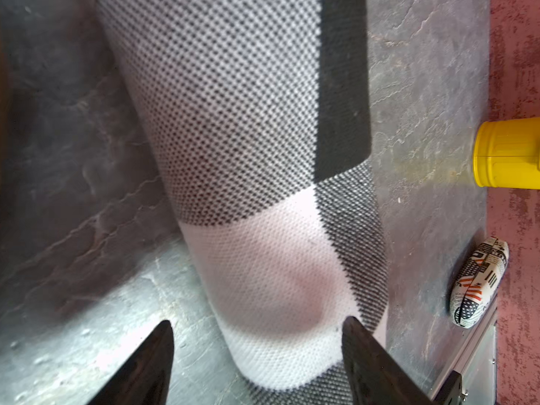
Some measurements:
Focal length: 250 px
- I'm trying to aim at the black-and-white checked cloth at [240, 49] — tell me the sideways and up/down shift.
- Left by 0.5 centimeters and up by 8.9 centimeters.
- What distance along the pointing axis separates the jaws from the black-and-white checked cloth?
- Approximately 1.9 centimeters.
